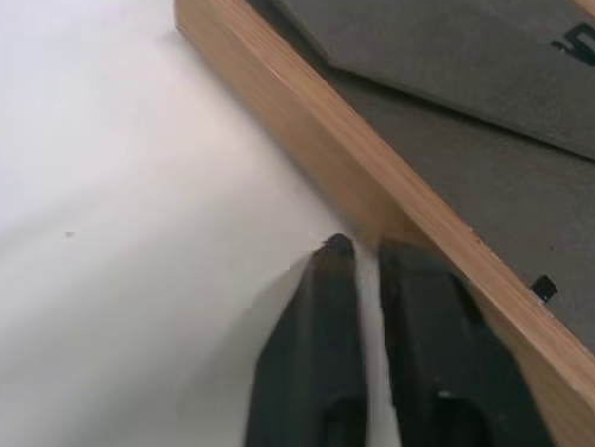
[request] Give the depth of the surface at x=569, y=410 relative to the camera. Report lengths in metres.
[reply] 0.088 metres
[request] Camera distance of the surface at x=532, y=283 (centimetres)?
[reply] 9.5 centimetres
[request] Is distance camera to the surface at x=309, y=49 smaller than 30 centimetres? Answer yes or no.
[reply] Yes
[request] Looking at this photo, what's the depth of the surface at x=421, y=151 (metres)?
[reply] 0.105 metres
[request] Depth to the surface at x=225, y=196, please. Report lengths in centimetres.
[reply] 11.6 centimetres
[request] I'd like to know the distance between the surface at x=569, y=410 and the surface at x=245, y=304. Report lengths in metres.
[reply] 0.069 metres
